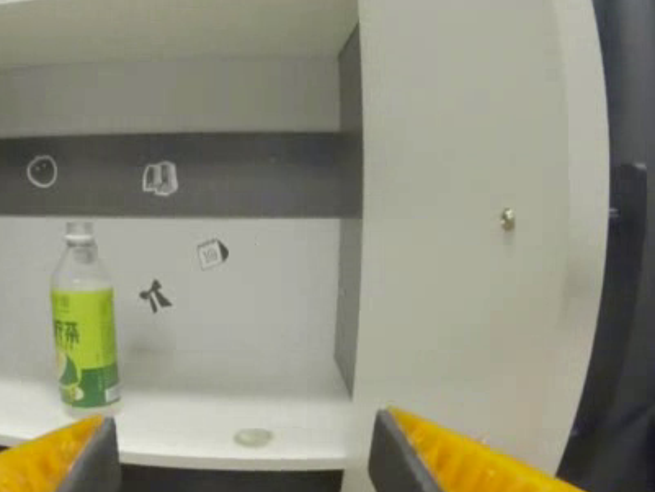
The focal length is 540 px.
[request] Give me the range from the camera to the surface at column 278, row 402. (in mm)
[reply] 515 mm.
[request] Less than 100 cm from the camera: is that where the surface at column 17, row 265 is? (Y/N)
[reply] Y.
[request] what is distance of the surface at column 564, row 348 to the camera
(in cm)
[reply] 14.3 cm.
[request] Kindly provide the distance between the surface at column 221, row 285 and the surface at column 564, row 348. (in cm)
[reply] 50.6 cm.
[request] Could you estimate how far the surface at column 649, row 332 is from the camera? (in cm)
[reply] 92.0 cm.
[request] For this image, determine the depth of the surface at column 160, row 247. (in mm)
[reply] 595 mm.
